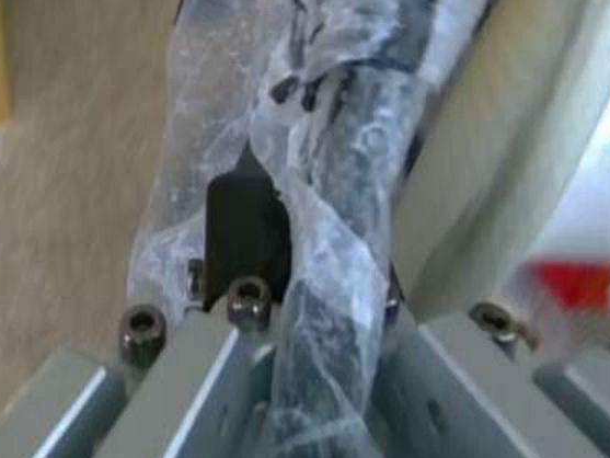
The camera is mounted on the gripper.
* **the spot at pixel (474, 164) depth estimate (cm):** 13.5
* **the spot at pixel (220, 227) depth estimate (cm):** 12.5
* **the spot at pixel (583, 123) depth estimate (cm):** 12.2
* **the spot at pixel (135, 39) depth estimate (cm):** 48.5
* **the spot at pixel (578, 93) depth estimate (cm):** 12.1
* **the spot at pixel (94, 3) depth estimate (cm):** 48.5
